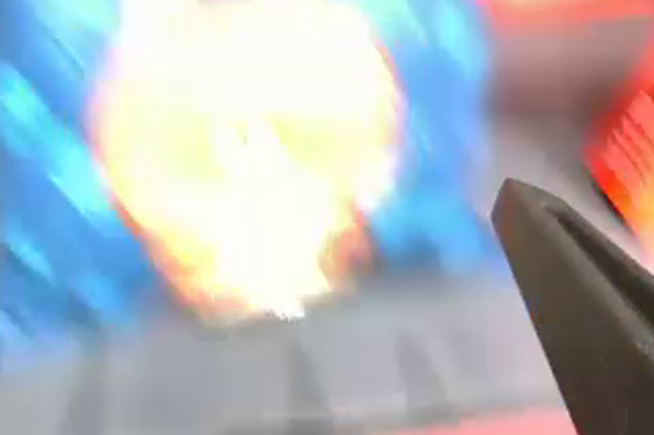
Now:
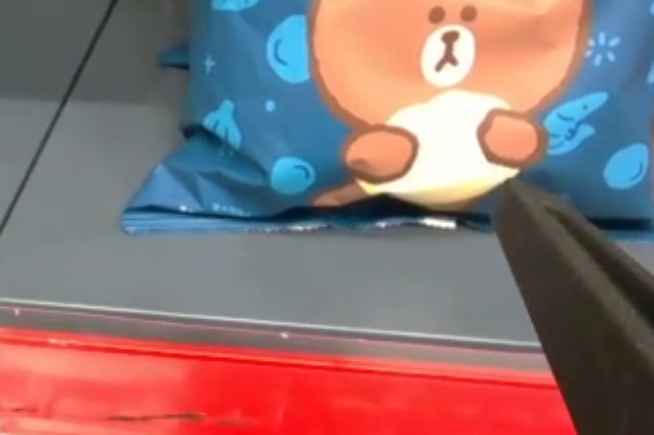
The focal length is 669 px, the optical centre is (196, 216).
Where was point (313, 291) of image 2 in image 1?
[150, 397]
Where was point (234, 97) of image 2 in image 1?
[23, 213]
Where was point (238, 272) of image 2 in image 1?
[67, 389]
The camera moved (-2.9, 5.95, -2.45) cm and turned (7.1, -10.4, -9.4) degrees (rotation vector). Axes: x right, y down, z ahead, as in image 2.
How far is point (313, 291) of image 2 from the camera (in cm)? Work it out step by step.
Match in image 1: (150, 397)
Lens distortion: small
Corrected for the turn = (150, 397) rotated by (-7.1, 10.4, 9.4) degrees = (235, 489)
Parallax in y = 489 - 291 = 198 px
Pixels from centre = 489 - 216 = 273 px
Depth = (focal length * move down - pixels from centre * move ahead) / parallax = (669 * 5.95 - 273 * (-2.45)) / 198 = (3980.55 - (-668.85)) / 198 = 4649.4 / 198 = 23.5 cm
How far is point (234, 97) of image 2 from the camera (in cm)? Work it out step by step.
Match in image 1: (23, 213)
Lens distortion: small
Corrected for the turn = (23, 213) rotated by (-7.1, 10.4, 9.4) degrees = (143, 277)
Parallax in y = 277 - 97 = 180 px
Pixels from centre = 277 - 216 = 61 px
Depth = (focal length * move down - pixels from centre * move ahead) / parallax = (669 * 5.95 - 61 * (-2.45)) / 180 = (3980.55 - (-149.45)) / 180 = 4130 / 180 = 22.9 cm
